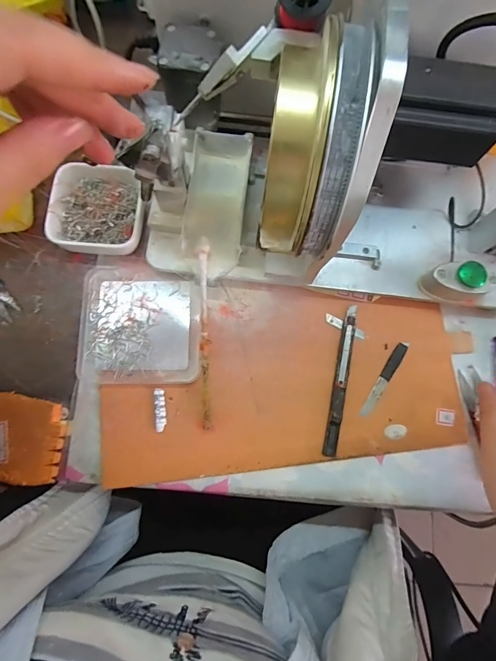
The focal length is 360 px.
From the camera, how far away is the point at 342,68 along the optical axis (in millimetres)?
157

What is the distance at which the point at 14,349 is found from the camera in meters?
0.333

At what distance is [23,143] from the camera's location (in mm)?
134

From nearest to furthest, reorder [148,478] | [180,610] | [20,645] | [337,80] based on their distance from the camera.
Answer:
[337,80] < [20,645] < [180,610] < [148,478]

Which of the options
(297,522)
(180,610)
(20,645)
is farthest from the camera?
(297,522)

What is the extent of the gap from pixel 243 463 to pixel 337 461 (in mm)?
82

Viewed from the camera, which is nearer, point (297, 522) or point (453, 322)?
point (453, 322)

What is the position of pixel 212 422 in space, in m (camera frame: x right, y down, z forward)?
(-0.031, 0.080, 0.317)

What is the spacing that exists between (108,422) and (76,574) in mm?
130

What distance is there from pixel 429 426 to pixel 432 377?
0.045m

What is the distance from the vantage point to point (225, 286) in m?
0.348

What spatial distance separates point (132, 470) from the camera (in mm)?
306

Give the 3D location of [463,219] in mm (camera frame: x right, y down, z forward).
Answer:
(207, -106, 348)

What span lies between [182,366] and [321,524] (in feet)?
0.782

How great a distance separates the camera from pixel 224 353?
331 mm

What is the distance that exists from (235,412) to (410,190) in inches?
10.84

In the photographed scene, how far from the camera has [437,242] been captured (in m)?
0.339

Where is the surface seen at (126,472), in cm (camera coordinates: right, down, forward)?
(-10.2, 11.9, 30.5)

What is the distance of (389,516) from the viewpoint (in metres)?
0.391

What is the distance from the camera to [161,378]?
32.3 cm

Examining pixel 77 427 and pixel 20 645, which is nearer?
pixel 20 645

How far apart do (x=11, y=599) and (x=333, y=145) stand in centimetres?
31.3

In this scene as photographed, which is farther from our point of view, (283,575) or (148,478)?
(283,575)
